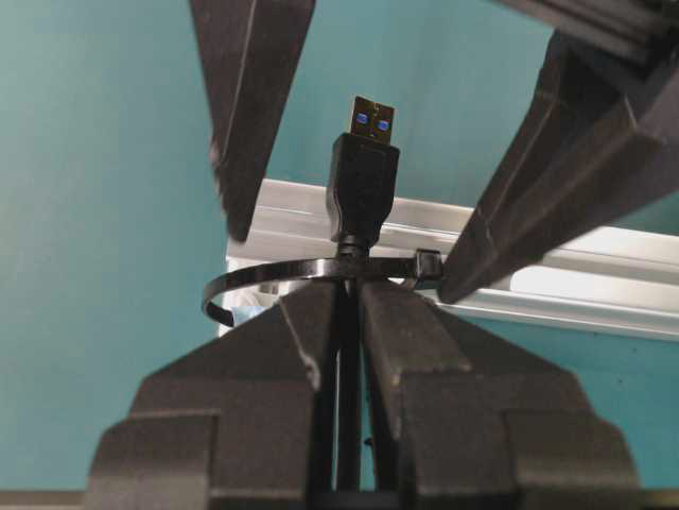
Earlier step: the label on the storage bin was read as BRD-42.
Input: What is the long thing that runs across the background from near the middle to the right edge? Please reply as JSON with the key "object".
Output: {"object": "silver metal rail"}
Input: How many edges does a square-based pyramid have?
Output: A square-based pyramid has eight edges.
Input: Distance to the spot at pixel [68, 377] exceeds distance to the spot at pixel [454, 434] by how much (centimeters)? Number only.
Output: 14.2
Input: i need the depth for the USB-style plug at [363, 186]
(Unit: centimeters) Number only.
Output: 16.7
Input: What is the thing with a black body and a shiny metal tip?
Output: It is a USB plug on the end of a cable.
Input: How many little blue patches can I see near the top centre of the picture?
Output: There are two little blue patches.
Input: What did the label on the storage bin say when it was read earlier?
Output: It said BRD-42.
